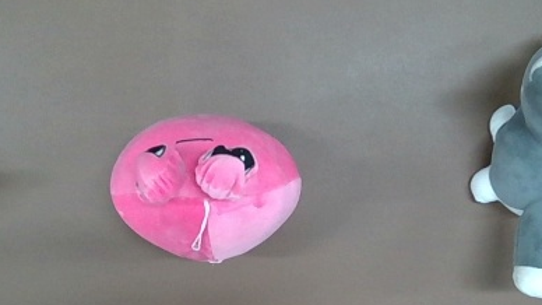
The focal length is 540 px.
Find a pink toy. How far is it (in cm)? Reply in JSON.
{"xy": [206, 185], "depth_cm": 44.3}
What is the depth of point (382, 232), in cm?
63.7
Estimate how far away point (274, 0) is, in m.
0.59
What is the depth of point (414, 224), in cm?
63.5
